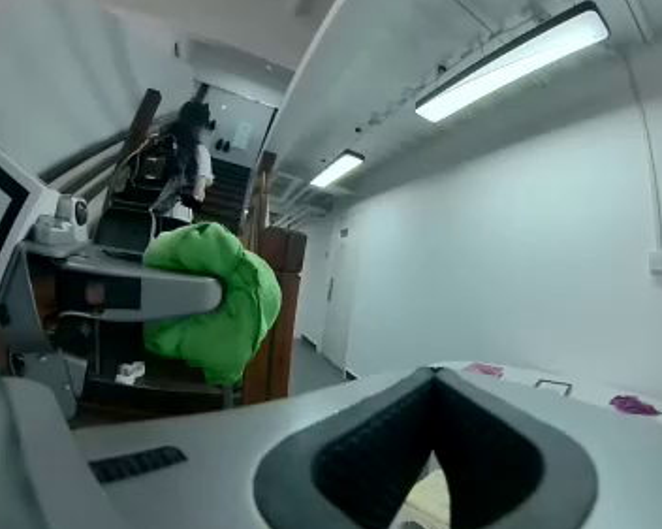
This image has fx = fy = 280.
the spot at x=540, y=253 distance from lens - 3.9 feet
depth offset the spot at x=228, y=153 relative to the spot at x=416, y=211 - 9.9 feet
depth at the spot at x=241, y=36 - 12.9 feet
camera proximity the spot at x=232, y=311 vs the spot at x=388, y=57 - the spot at x=232, y=311
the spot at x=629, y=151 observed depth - 2.4 feet
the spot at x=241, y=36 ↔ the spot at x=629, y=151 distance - 17.4 feet
